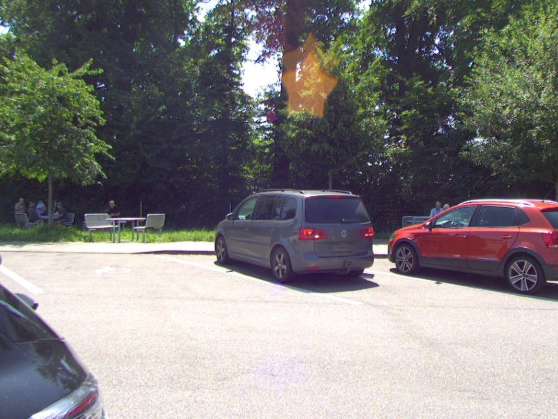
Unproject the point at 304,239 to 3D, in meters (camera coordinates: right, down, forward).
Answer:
(0.42, 0.48, 8.69)

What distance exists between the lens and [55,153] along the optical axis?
17484 mm

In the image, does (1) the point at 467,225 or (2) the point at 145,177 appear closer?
(1) the point at 467,225

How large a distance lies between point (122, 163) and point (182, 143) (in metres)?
3.14

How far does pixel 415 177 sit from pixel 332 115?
864 centimetres

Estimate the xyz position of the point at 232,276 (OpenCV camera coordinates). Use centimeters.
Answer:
(-89, 121, 972)

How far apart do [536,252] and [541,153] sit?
11258mm

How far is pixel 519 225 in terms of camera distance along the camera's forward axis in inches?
336

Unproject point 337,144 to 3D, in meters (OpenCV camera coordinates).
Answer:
(2.07, -2.22, 18.33)

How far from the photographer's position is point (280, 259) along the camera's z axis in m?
9.30

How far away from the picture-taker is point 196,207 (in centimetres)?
2932

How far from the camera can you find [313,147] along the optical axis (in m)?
17.7

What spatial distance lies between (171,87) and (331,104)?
45.3 feet

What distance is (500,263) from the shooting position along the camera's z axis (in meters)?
8.74

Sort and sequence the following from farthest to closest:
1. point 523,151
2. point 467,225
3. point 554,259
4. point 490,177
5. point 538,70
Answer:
point 490,177 > point 538,70 > point 523,151 > point 467,225 > point 554,259

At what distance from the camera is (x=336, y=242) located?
8949 millimetres

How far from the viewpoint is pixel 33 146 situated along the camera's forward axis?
19317 mm

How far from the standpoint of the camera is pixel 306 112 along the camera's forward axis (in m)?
18.7

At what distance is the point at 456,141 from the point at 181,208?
46.6 ft

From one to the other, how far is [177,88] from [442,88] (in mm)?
14871

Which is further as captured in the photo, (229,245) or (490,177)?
(490,177)

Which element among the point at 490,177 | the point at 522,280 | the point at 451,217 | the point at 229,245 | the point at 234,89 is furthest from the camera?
the point at 234,89

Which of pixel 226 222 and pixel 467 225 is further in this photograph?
pixel 226 222
